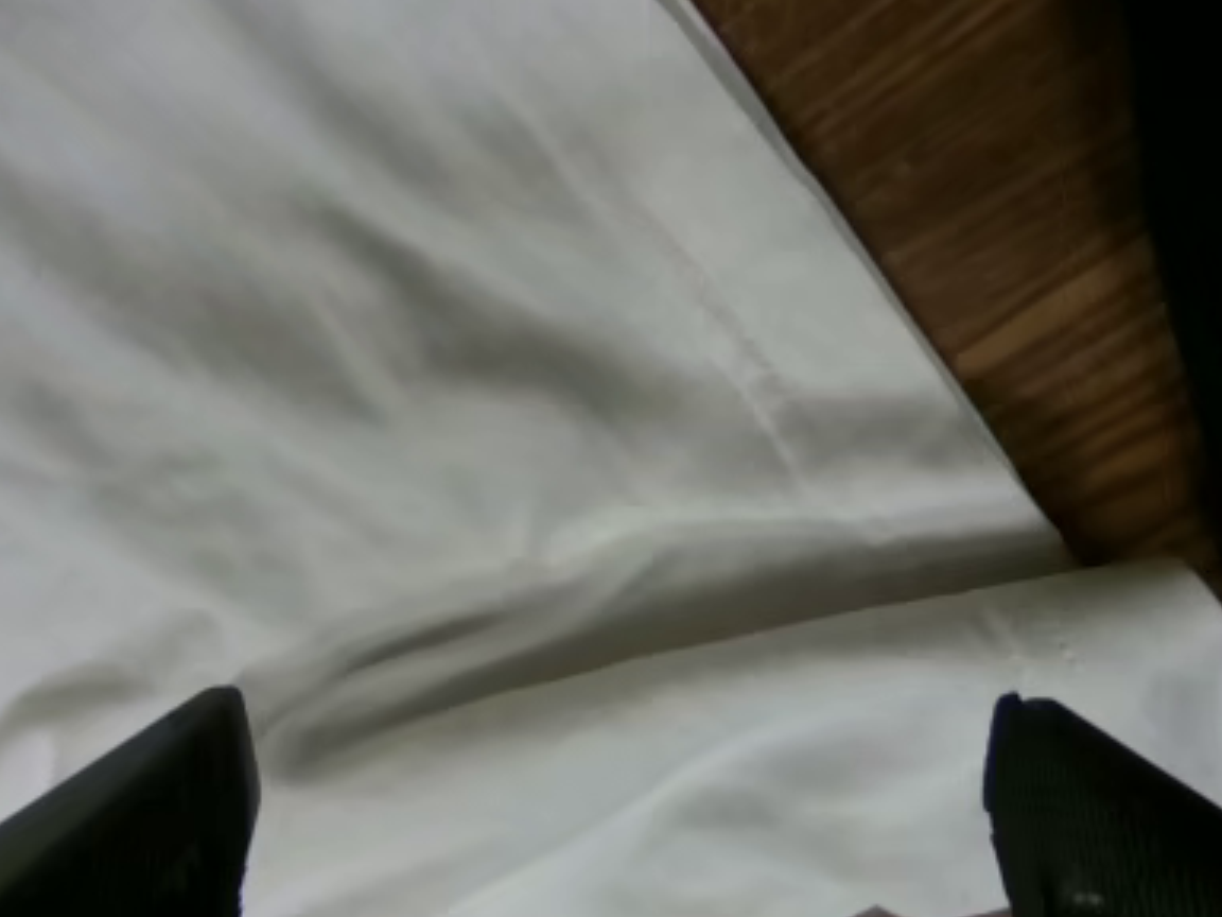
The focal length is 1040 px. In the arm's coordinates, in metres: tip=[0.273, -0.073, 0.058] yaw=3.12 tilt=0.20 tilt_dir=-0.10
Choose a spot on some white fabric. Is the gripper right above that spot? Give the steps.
White fabric: pixel (275, 332)
Going straight down, the gripper lands at: (736, 411)
Offset right in the image ≈ -0.077 m
Offset up in the image ≈ 0.006 m
Image right, in the arm's axes = (cos(yaw), sin(yaw)) = (cos(3.12), sin(3.12)) = (-1.000, 0.022)
Image up, in the arm's axes = (-sin(yaw), cos(yaw)) = (-0.022, -1.000)
Move = offset right × image right + offset up × image up = -0.077 × (-1.000, 0.022) + 0.006 × (-0.022, -1.000) = (0.077, -0.008) m
Target = tip + move = (0.273, -0.073) + (0.077, -0.008) = (0.350, -0.081) m
Length of the move = √(0.077² + (-0.008)²) = 0.077 m
Lined up (within 0.02 m)? 0.077 ≥ 0.02, so no
